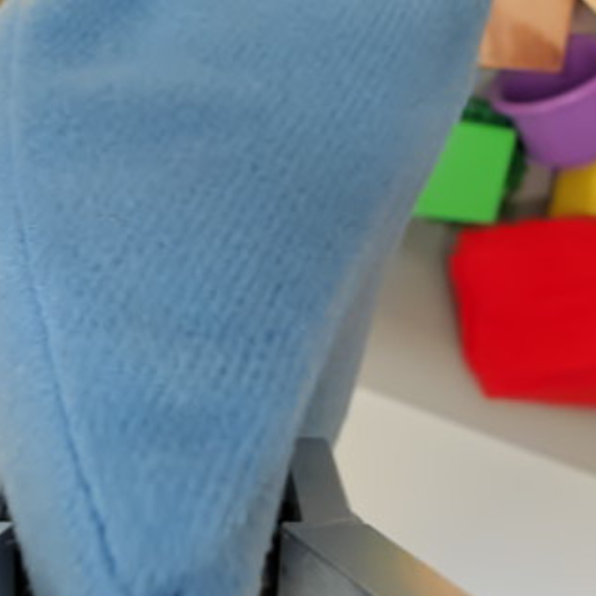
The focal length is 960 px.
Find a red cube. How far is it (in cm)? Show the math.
Position in the image: (553, 298)
Opposite edges: (542, 220), (566, 401)
Span in pixels = √((566 - 542)² + (401 - 220)²) = 183 px
Actual span ≈ 8.1 cm
Depth = focal length × actual span / span in pixels = 960 × 8.1 / 183 = 42.5 cm
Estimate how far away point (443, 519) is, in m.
0.53
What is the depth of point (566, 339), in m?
0.41
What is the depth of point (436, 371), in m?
0.43
